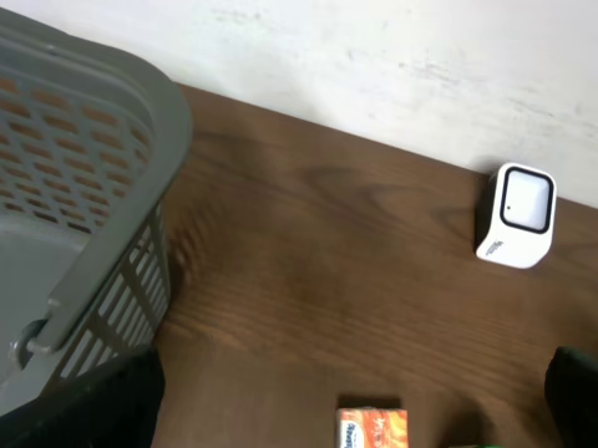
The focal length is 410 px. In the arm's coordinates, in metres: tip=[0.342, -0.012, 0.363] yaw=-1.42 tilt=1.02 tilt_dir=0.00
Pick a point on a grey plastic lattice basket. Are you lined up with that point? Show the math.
Grey plastic lattice basket: at (70, 118)
Spot straight below the gripper: (262, 444)
Error right in the image ≈ -0.172 m
Error up in the image ≈ 0.194 m
Image right, in the arm's axes = (cos(yaw), sin(yaw)) = (cos(-1.42), sin(-1.42)) = (0.150, -0.989)
Image up, in the arm's axes = (-sin(yaw), cos(yaw)) = (0.989, 0.150)
Move = error right * image right + error up * image up = -0.172 * (0.150, -0.989) + 0.194 * (0.989, 0.150) = (0.166, 0.199) m
Goal = tip + move = (0.342, -0.012) + (0.166, 0.199) = (0.508, 0.187) m
Distance to move = sqrt(0.166^2 + 0.199^2) = 0.259 m
Lined up (within 0.02 m)? 0.259 >= 0.02, so no
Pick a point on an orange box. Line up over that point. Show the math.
Orange box: at (371, 428)
Spot straight below the gripper: (262, 444)
Error right in the image ≈ 0.104 m
Error up in the image ≈ 0.014 m
Image right, in the arm's axes = (cos(yaw), sin(yaw)) = (cos(-1.42), sin(-1.42)) = (0.150, -0.989)
Image up, in the arm's axes = (-sin(yaw), cos(yaw)) = (0.989, 0.150)
Move = error right * image right + error up * image up = 0.104 * (0.150, -0.989) + 0.014 * (0.989, 0.150) = (0.029, -0.101) m
Goal = tip + move = (0.342, -0.012) + (0.029, -0.101) = (0.371, -0.113) m
Distance to move = sqrt(0.029^2 + (-0.101)^2) = 0.105 m
Lined up already (within 0.02 m)? 0.105 >= 0.02, so no
